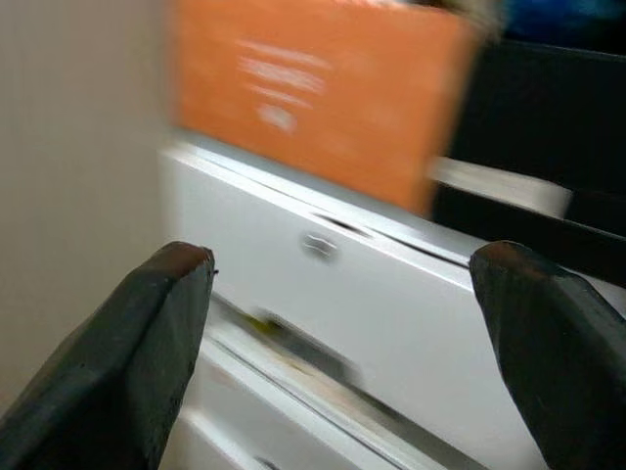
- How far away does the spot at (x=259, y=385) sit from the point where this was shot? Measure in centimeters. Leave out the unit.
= 48.2
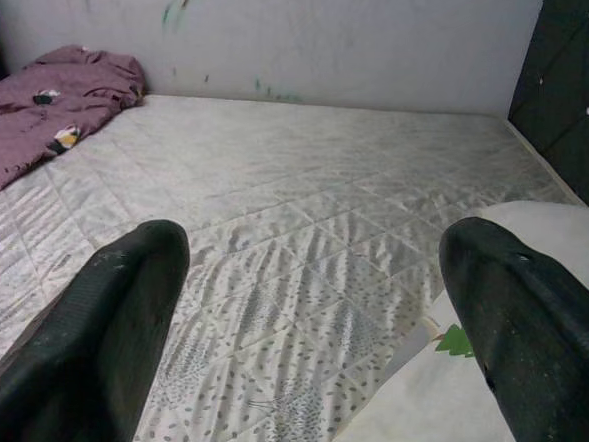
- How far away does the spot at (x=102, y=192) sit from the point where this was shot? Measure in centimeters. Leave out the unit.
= 84.5
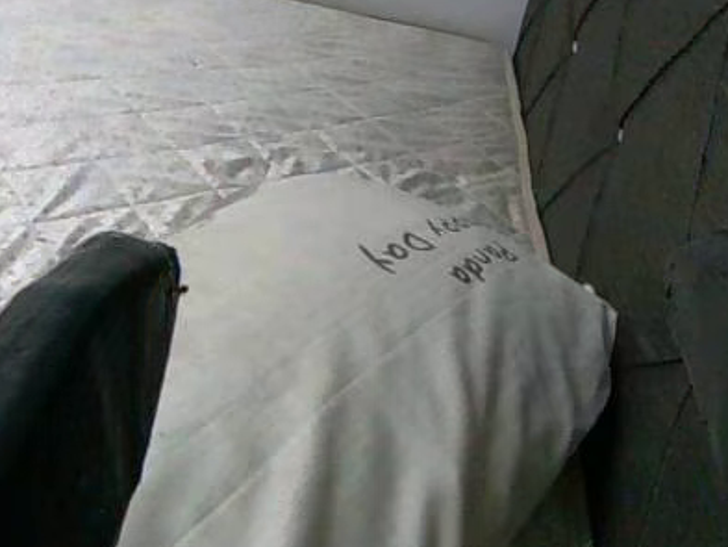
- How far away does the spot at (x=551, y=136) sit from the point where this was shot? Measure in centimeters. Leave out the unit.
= 85.8
